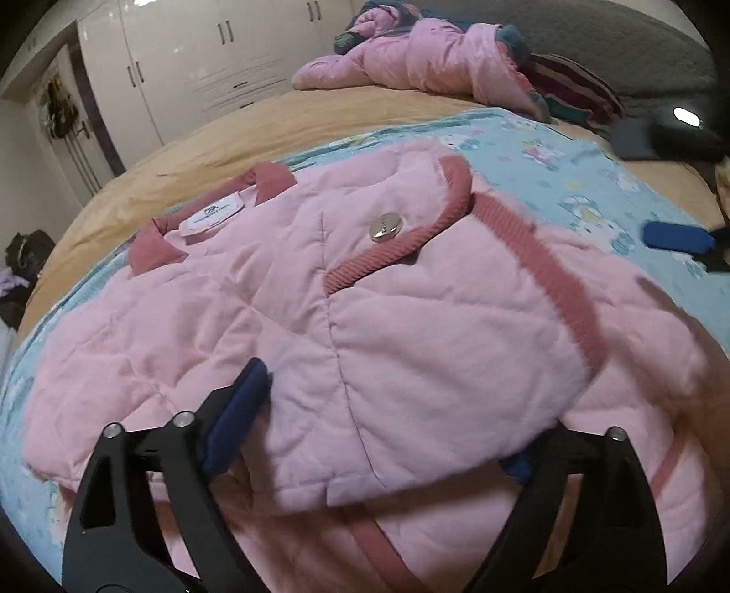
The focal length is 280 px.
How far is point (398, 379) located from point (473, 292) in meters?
0.04

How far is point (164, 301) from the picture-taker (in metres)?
0.15

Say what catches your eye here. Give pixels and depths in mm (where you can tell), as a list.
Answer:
- pink quilted jacket (191, 292): 151 mm
- tan bedsheet (182, 159): 695 mm
- grey headboard (593, 41)
- ribbed cuff (547, 273): 84 mm

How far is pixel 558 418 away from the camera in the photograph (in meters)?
0.06

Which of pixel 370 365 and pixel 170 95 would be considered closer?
pixel 370 365

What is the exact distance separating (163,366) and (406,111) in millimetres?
703

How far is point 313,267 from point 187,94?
2519mm

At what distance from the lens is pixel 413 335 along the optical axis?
0.09 meters

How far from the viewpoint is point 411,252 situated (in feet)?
0.39

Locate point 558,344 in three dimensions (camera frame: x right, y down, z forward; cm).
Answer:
(6.0, 1.7, 7.0)

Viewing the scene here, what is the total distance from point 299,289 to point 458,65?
80.5 centimetres

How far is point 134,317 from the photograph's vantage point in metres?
0.14

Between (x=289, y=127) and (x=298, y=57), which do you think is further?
(x=298, y=57)

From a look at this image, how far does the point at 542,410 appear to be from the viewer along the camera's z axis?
0.07 meters

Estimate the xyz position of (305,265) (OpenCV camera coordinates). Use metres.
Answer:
(-0.032, -0.014, 0.149)

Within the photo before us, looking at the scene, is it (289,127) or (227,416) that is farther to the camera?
(289,127)

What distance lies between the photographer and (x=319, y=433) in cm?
9.5

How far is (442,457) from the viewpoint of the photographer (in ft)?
0.24
